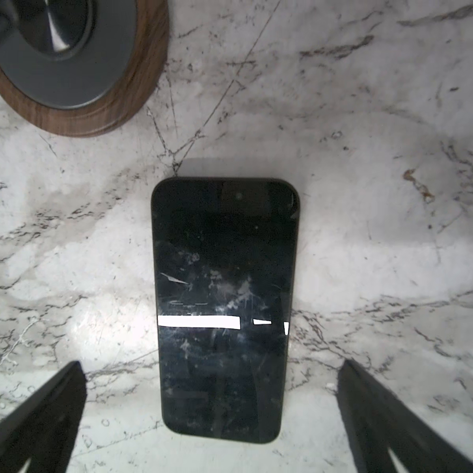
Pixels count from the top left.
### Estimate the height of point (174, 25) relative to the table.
0 cm

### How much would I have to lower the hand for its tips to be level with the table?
5 cm

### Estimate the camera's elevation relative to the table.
13 cm

